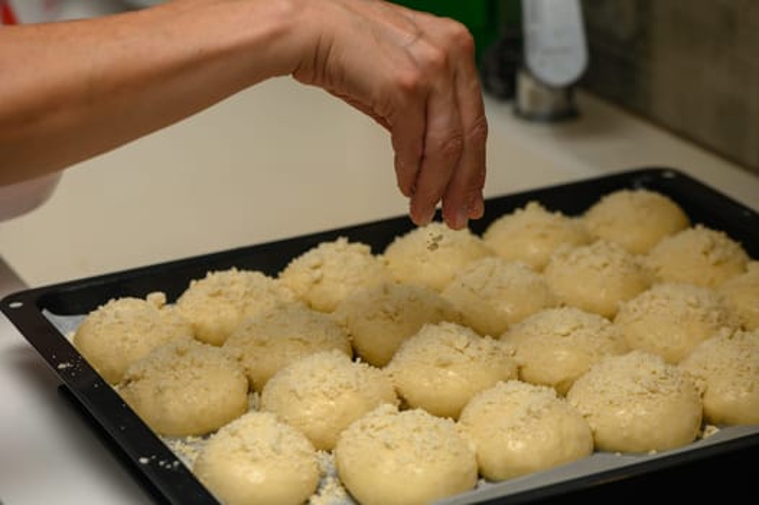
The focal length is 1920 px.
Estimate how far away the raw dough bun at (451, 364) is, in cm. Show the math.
Endpoints: (403, 400), (495, 339)
Real size: about 6.6 cm
Size in the image = sqrt((495 - 403)^2 + (400 - 339)^2) = 110 px
Distance = focal length * real size / size in the image = 1920 * 6.6 / 110 = 115.2 cm
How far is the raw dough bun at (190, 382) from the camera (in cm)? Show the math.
Endpoints: (116, 388), (248, 388)
Real size: about 7.8 cm
Size in the image = 248 - 116 = 132 px
Distance = focal length * real size / size in the image = 1920 * 7.8 / 132 = 113.5 cm
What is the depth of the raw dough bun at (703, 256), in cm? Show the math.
Endpoints: (650, 250), (748, 262)
Real size: about 6.6 cm
Size in the image = sqrt((748 - 650)^2 + (262 - 250)^2) = 99 px
Distance = focal length * real size / size in the image = 1920 * 6.6 / 99 = 128.0 cm
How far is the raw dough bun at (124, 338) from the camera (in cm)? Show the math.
Endpoints: (85, 359), (172, 305)
Real size: about 6.3 cm
Size in the image = sqrt((172 - 85)^2 + (359 - 305)^2) = 102 px
Distance = focal length * real size / size in the image = 1920 * 6.3 / 102 = 118.6 cm
